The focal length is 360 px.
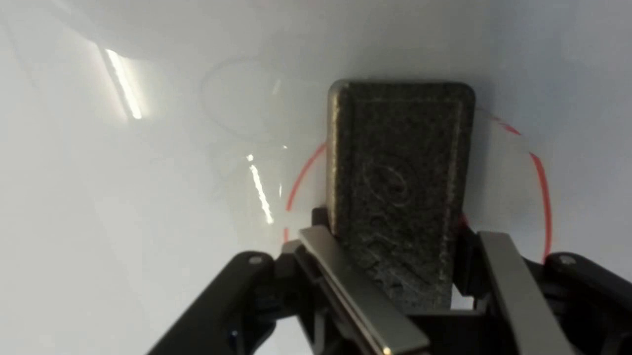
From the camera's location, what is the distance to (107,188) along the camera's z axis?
0.17 meters

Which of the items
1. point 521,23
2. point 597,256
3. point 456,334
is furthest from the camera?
point 597,256

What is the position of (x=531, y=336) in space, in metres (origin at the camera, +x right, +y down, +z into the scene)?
(0.044, 0.033, 0.076)

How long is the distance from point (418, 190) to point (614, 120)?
88 millimetres

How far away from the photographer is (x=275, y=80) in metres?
0.15

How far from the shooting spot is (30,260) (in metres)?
0.18

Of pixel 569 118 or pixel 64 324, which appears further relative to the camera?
pixel 64 324

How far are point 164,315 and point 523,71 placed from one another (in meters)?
0.20

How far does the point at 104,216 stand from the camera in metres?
0.17

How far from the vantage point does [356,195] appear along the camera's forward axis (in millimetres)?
132

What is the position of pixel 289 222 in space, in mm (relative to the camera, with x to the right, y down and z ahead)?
(-14, 20, 169)

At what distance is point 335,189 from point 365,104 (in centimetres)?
3.2

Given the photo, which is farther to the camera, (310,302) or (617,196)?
(617,196)

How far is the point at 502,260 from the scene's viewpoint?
0.382 feet

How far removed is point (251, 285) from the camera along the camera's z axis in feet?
0.33

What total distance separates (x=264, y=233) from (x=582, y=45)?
0.499ft

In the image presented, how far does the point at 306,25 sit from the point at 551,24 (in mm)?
93

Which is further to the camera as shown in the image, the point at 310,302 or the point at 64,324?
the point at 64,324

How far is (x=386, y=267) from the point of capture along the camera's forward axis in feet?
0.46

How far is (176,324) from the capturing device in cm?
8.4

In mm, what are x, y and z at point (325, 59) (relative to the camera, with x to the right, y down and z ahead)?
(3, -48, 146)

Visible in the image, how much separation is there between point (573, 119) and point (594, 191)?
3.4cm

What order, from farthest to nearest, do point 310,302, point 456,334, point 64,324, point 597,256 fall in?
point 64,324
point 597,256
point 310,302
point 456,334
